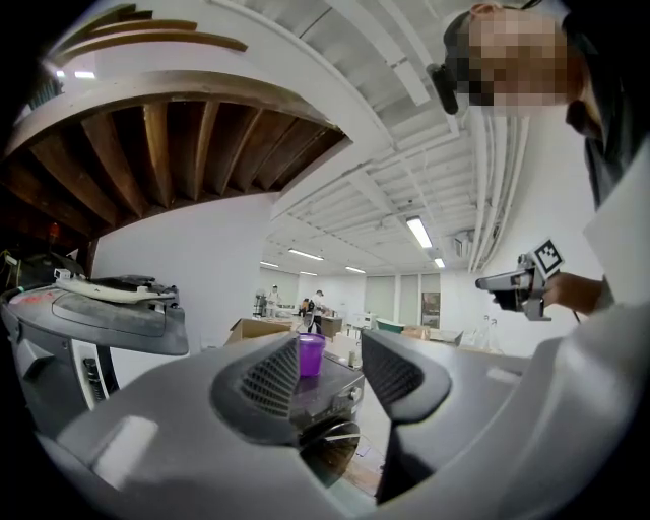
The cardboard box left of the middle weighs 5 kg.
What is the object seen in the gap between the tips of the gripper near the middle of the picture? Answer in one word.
Cup
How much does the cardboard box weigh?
The cardboard box weighs 5 kg.
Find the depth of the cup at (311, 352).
0.62 m.
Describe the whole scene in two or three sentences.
A wide, curved view shows a large white room with ceiling lights, exposed pipes and wooden beams at the upper left. A gripper with dark ribbed fingers is in the foreground, with a purple cup on a dark surface beyond it. A person on the right holds a device with a black-and-white square marker, and there are people and tables in the background.
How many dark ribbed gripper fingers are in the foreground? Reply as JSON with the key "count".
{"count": 2}
